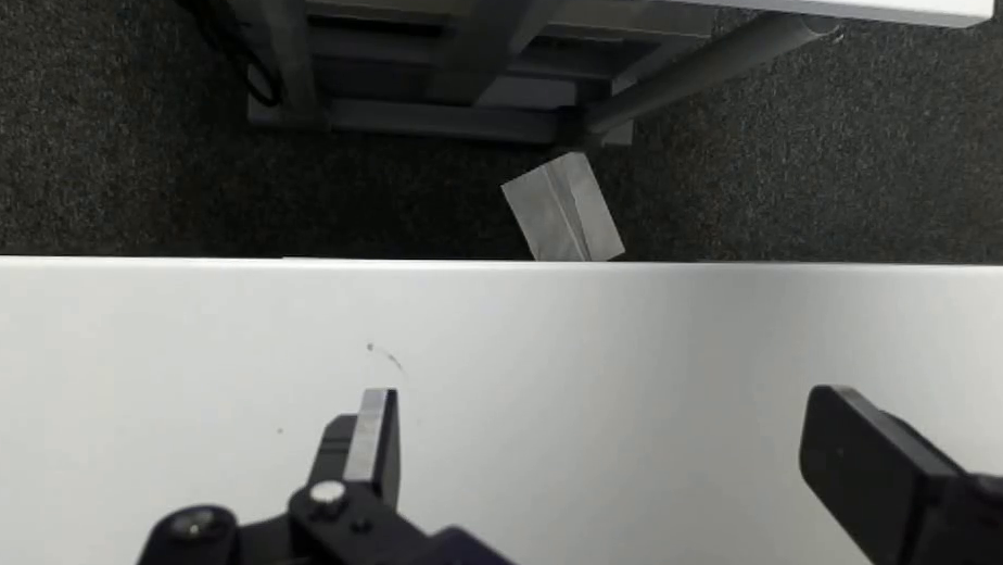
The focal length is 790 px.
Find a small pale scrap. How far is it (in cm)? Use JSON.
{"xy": [555, 199], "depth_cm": 129.8}
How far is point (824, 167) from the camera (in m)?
1.440
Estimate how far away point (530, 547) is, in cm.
35.4
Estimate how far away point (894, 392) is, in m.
0.379
